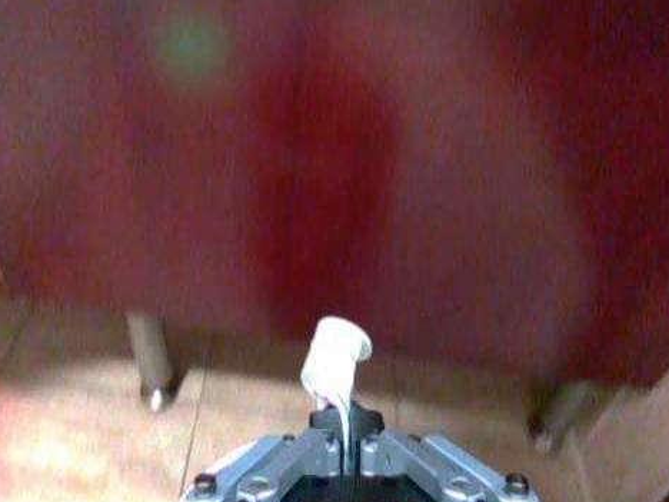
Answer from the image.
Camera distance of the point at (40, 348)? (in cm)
About 71.0 centimetres.

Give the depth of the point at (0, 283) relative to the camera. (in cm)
About 51.2 centimetres.

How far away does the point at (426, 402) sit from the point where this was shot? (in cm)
About 76.9 centimetres.

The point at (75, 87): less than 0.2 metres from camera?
No.

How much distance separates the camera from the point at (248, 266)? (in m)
About 0.490 metres.

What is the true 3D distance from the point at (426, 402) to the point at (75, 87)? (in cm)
About 60.7 centimetres.

